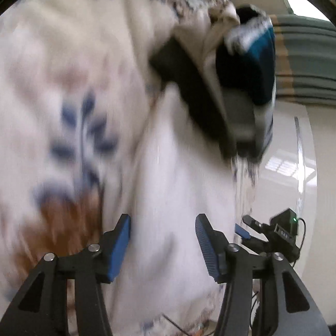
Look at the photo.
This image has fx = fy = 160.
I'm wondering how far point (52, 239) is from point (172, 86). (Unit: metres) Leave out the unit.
0.215
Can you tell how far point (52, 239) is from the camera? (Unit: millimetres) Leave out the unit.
93
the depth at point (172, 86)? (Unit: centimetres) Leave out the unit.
19.1
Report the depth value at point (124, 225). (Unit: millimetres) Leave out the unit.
101
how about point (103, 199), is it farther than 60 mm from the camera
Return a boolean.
true
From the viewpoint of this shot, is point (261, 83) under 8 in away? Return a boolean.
true
